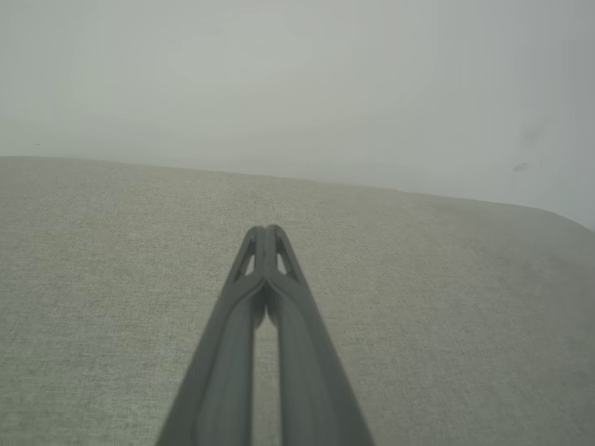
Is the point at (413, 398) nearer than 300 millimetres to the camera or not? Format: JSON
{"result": true}
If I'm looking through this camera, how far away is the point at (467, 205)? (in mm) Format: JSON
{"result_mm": 516}
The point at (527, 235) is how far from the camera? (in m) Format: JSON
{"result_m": 0.458}
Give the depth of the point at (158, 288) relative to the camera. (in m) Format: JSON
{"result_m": 0.236}
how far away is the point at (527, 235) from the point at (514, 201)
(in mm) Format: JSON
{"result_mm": 474}
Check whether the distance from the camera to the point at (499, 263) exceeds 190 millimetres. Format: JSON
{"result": true}
